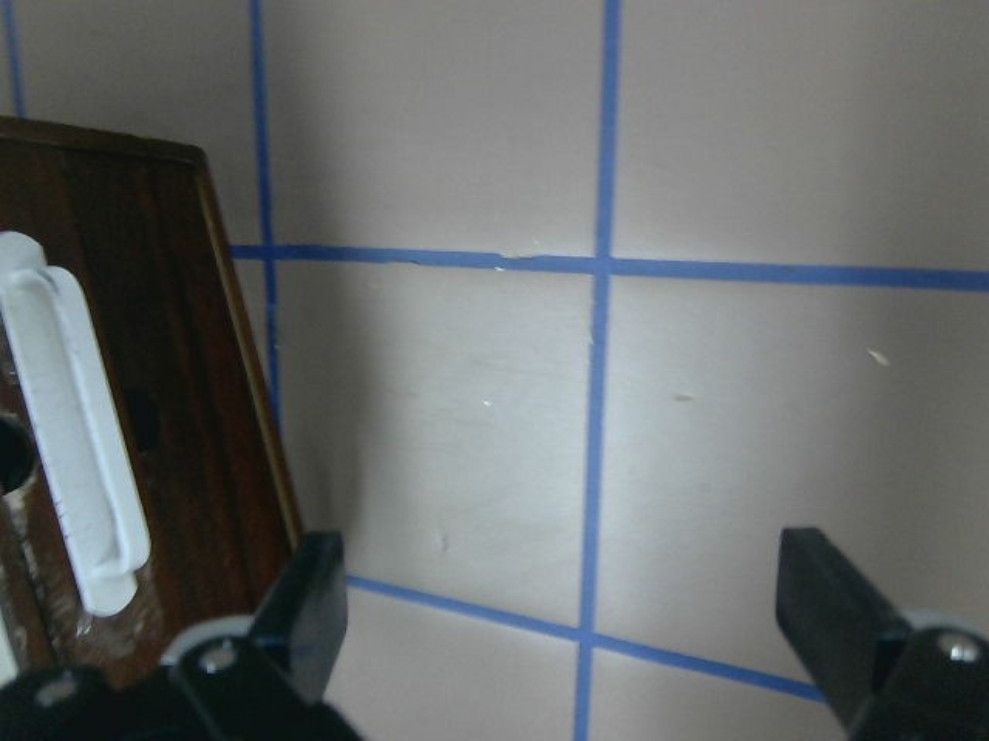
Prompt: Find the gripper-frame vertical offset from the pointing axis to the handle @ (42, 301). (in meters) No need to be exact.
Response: up by 0.03

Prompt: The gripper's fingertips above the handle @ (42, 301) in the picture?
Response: no

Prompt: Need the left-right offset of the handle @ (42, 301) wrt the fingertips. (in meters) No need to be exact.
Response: left by 0.25

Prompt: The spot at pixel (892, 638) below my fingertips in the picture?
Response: yes

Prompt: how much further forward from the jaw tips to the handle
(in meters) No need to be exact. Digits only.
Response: 0.21

